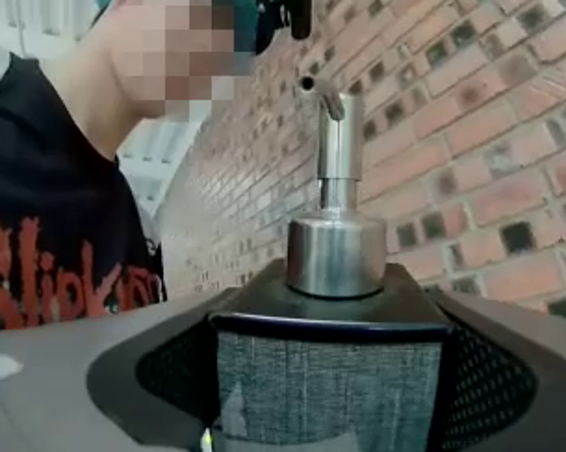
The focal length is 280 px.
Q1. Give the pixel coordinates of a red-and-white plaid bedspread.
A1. I can't spot any red-and-white plaid bedspread.

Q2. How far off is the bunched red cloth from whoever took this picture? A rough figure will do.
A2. I can't find the bunched red cloth in this picture.

